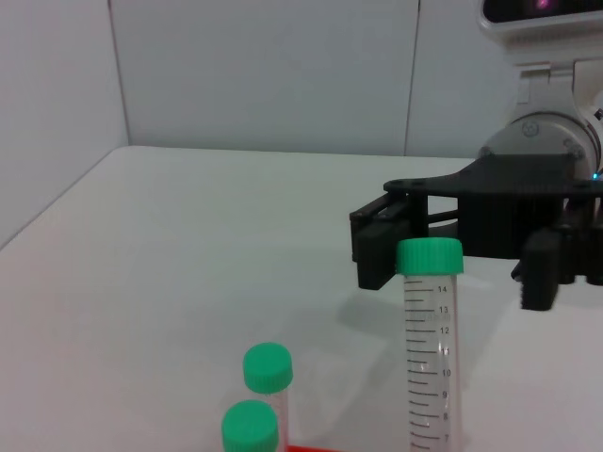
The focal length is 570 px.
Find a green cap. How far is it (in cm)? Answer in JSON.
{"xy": [267, 362], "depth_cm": 23.8}
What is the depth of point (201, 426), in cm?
35.9
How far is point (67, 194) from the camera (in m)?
0.631
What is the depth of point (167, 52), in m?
0.695
